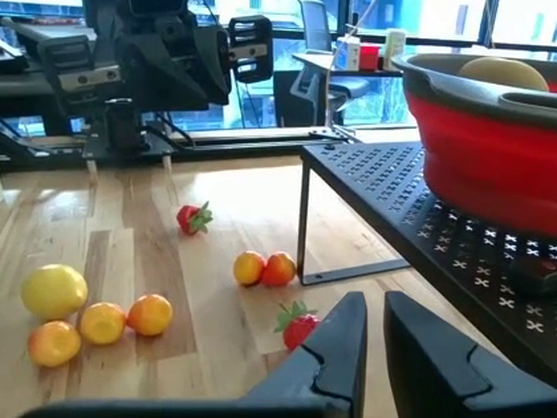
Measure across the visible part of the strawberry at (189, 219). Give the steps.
Actual size ≈ 3.7 cm
Edges: (178, 222), (211, 216)
Size in the image = √((211 − 178)² + (222 − 216)²) = 34 px
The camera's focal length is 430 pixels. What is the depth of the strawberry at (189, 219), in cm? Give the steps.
Depth = focal length × actual size ÷ size in the image = 430 × 3.7 ÷ 34 = 46.8 cm
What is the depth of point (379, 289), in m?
0.418
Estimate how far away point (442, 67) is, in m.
0.300
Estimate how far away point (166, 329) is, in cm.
34.7
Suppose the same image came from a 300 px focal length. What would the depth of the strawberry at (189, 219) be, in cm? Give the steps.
Depth = focal length × actual size ÷ size in the image = 300 × 3.7 ÷ 34 = 32.6 cm
